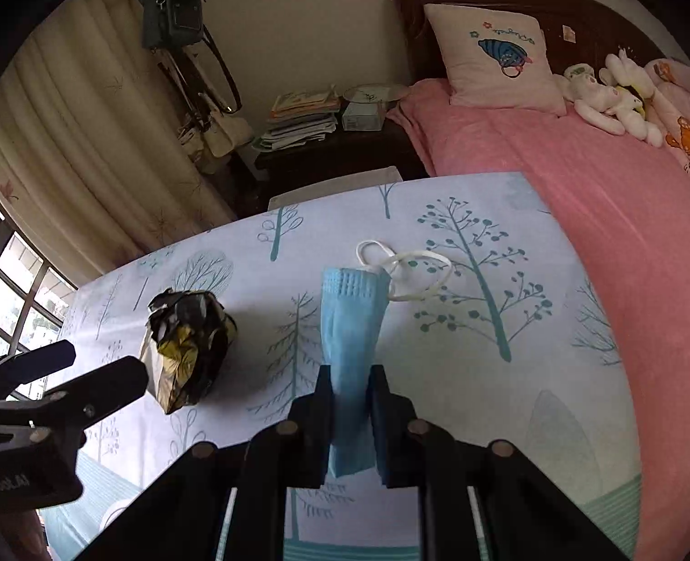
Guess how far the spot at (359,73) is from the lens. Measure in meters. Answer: 0.814 m
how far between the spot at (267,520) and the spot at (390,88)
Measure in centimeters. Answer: 98.3 cm
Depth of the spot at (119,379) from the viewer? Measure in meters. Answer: 0.078 m
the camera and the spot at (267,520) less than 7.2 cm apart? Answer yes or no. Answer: Yes
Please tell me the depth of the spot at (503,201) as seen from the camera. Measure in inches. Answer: 7.3 in
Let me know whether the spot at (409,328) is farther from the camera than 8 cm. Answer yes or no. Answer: Yes
